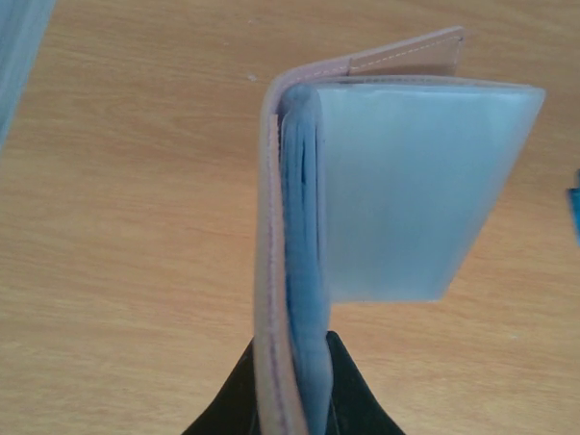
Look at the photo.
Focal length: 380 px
How far is point <244, 346> from me, looking through this camera? 29.5 centimetres
Check: point <140, 386> nearer than 40 centimetres to camera? yes
Distance between point <140, 386> and point <244, 346> please 8.4 centimetres
